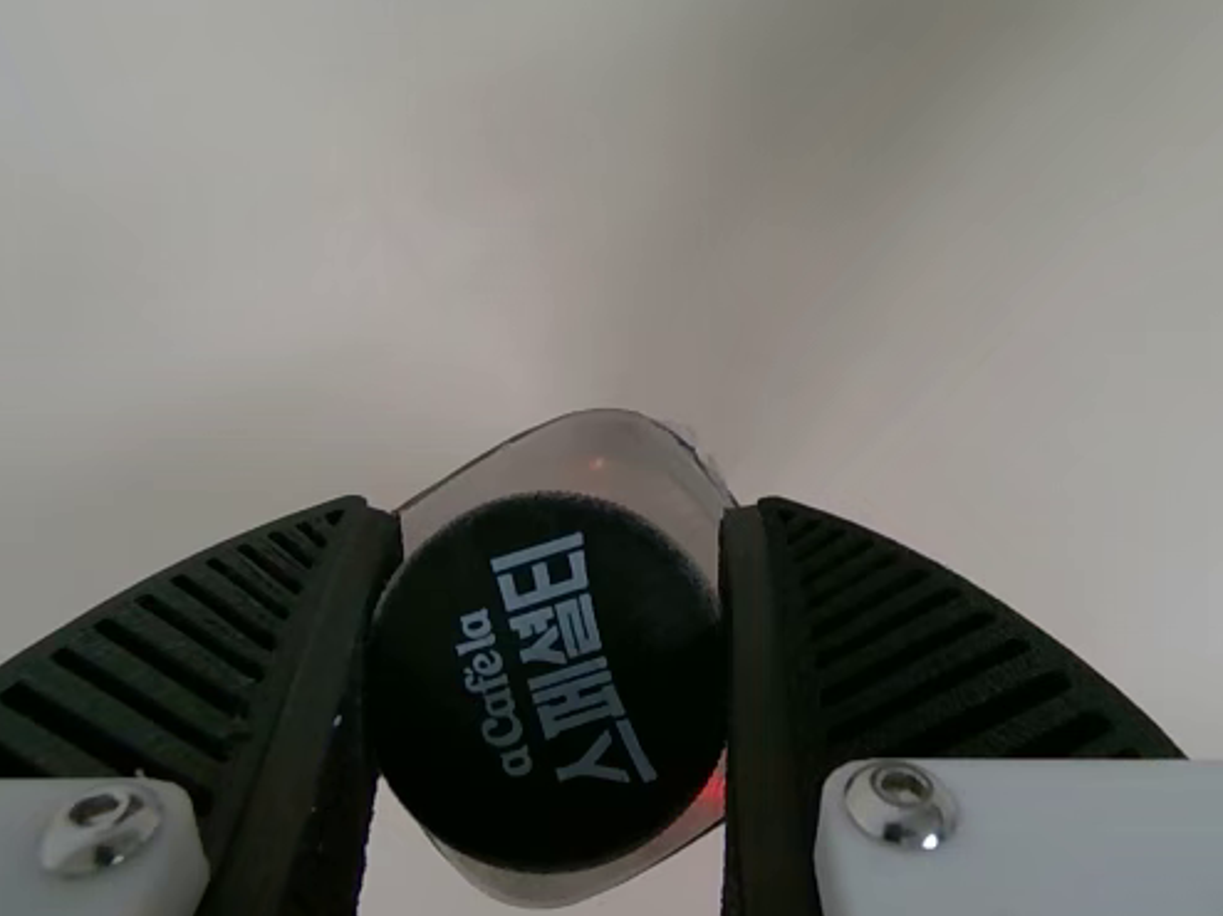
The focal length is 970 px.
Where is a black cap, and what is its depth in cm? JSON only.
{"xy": [548, 662], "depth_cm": 10.4}
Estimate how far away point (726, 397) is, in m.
0.329
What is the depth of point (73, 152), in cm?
35.5
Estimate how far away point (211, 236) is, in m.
0.346
